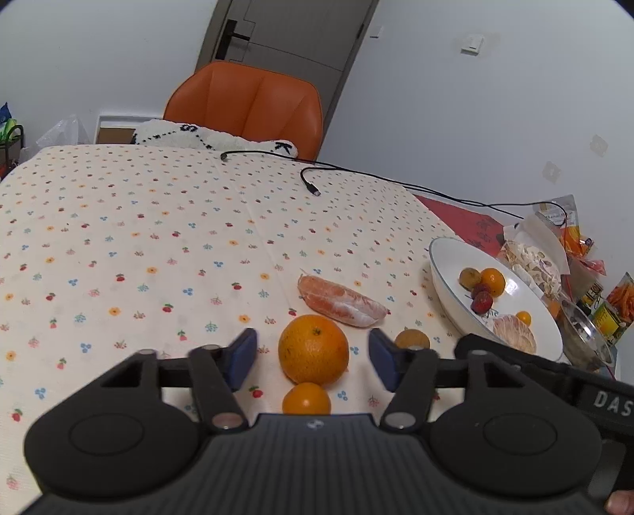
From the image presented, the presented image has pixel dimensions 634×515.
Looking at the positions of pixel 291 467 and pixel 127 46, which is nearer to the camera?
pixel 291 467

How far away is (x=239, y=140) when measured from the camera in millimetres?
750

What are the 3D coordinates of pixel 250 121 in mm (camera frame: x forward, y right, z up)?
(813, -200, 440)

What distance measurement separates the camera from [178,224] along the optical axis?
250 millimetres

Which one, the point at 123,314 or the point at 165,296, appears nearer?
the point at 123,314

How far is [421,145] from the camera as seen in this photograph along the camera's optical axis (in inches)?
44.63

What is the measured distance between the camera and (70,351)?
11.9 cm

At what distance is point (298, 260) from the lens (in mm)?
269

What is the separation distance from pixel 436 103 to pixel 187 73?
1236 mm

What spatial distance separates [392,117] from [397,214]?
103.9cm

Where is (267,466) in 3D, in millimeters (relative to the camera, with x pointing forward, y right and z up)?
(46, -9, -38)

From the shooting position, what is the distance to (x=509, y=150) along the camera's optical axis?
2.596 feet

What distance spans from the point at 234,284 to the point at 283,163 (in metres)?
0.34

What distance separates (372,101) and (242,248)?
1457 millimetres

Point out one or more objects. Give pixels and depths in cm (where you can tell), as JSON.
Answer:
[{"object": "metal bowl", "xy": [586, 337]}, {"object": "peeled pomelo segment", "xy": [341, 300], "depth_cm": 21.5}, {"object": "large orange", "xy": [314, 349], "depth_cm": 15.2}, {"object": "small orange", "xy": [306, 399], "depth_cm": 13.6}, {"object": "orange chair", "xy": [245, 107], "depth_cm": 79.3}]

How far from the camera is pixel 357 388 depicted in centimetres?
17.7

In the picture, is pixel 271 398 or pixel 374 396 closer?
pixel 271 398

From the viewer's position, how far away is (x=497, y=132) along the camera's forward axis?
0.82 metres
